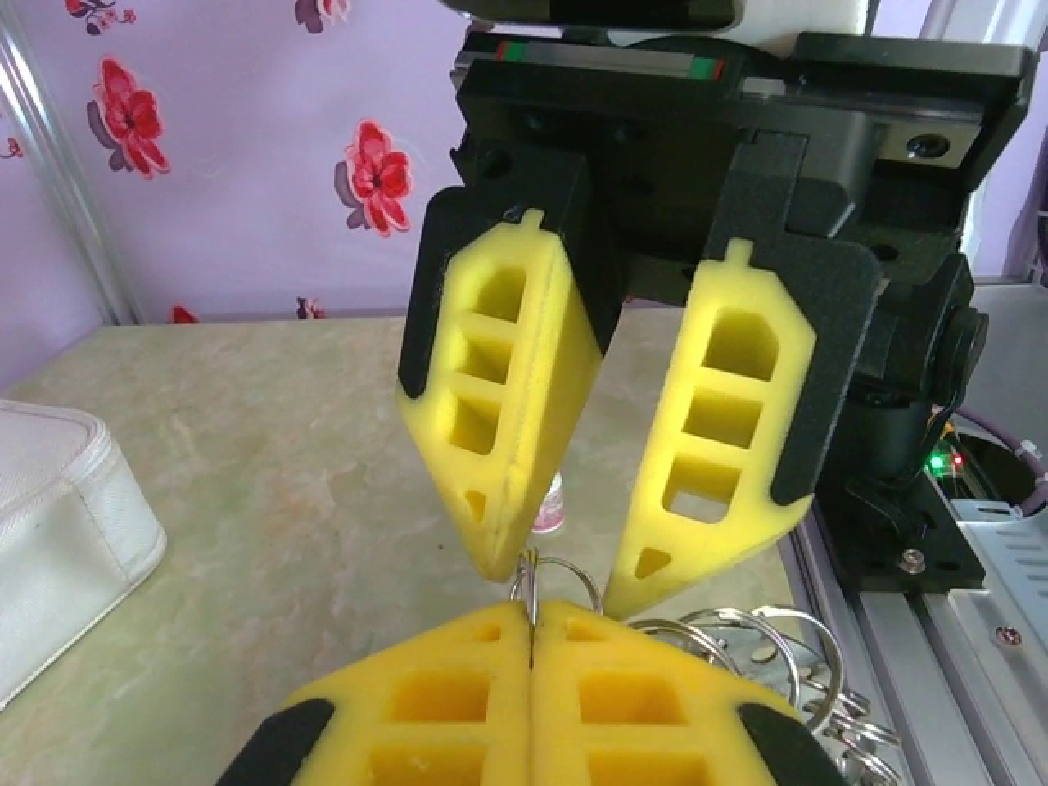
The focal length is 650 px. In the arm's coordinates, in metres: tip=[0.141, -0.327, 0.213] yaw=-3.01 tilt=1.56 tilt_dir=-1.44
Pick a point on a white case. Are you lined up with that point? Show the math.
White case: at (82, 536)
Where the gripper would land if lowered straight down: below the picture
Offset right in the picture ≈ -0.260 m
Offset up in the picture ≈ 0.190 m
Picture right, in the arm's axes = (cos(yaw), sin(yaw)) = (cos(-3.01), sin(-3.01)) = (-0.991, -0.131)
Picture up, in the arm's axes = (-sin(yaw), cos(yaw)) = (0.131, -0.991)
Move = offset right × picture right + offset up × picture up = -0.260 × (-0.991, -0.131) + 0.190 × (0.131, -0.991) = (0.283, -0.154) m
New position = tip + move = (0.141, -0.327) + (0.283, -0.154) = (0.424, -0.481) m
Length of the move = √(0.283² + (-0.154)²) = 0.322 m
Lined up (within 0.02 m)? 0.322 ≥ 0.02, so no
